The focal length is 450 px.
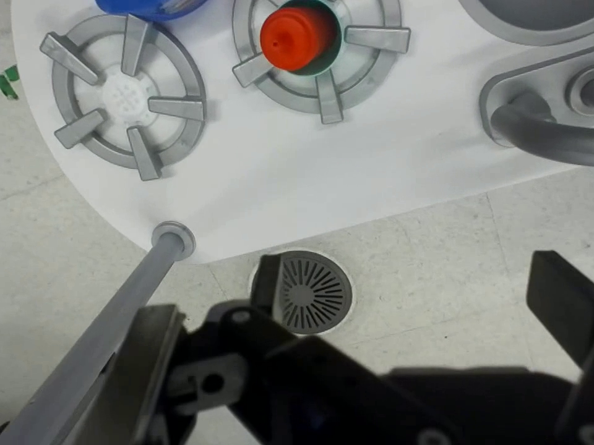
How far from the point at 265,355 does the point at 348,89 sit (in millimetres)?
323

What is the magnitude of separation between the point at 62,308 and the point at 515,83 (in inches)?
45.30

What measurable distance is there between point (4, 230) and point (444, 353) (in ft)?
3.505

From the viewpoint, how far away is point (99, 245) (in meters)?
1.067

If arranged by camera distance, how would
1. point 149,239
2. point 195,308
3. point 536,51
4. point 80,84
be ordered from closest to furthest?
point 536,51
point 80,84
point 149,239
point 195,308

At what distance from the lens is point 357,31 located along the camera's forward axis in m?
0.351

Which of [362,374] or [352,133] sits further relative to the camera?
[352,133]

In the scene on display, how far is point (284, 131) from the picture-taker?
412 mm

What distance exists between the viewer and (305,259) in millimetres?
1006

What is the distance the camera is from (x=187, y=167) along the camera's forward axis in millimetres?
437

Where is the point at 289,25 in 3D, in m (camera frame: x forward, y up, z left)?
(0.274, 0.119, 0.004)

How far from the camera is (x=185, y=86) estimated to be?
394 millimetres

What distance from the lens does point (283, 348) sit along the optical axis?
0.096 metres

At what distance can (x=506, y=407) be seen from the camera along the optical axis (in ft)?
0.274

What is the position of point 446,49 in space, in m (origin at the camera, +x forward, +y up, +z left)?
(0.366, 0.142, -0.123)

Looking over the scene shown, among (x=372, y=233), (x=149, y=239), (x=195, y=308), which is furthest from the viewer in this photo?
(x=195, y=308)

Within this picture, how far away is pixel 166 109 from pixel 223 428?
124.2cm

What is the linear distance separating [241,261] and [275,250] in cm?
9.3

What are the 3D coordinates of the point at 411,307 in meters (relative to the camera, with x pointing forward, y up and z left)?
(1.049, -0.200, -0.270)

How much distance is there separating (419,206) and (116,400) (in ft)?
1.248

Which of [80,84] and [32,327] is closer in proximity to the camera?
[80,84]

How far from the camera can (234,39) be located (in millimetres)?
379

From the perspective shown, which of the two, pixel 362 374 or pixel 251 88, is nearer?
pixel 362 374
